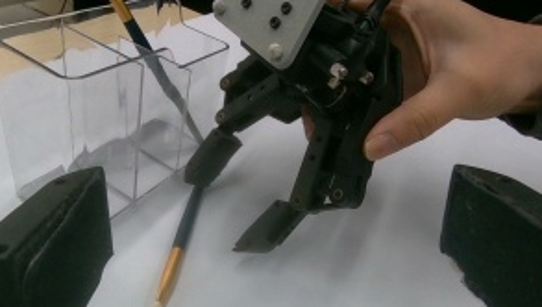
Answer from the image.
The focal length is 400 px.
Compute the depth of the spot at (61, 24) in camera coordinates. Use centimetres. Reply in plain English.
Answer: From the viewpoint of this photo, the spot at (61, 24) is 20.6 centimetres away.
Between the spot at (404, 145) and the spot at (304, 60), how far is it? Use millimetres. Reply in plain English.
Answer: The straight-line distance between the spot at (304, 60) and the spot at (404, 145) is 62 millimetres.
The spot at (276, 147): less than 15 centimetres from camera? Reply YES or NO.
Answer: NO
